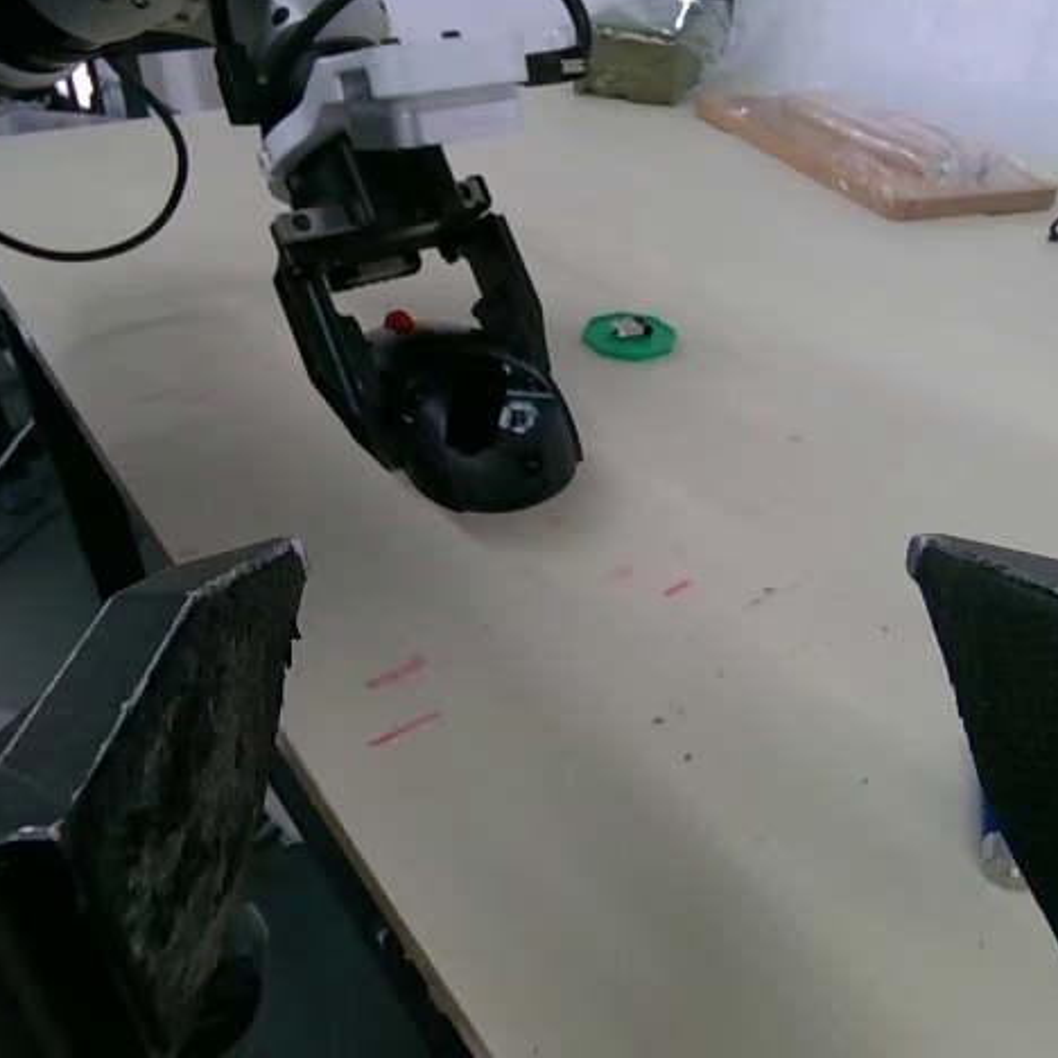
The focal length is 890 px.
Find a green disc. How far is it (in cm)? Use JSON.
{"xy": [627, 335], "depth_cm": 44.1}
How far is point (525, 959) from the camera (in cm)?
19.5
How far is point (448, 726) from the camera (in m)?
0.25
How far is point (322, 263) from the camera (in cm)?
29.2
